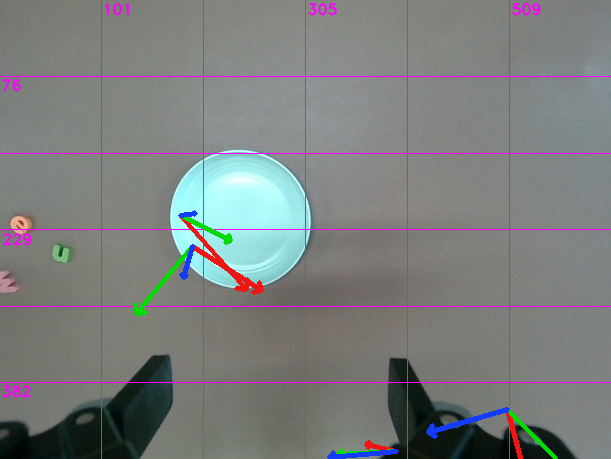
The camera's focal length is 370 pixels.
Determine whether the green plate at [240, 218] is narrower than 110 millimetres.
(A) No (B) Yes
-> A
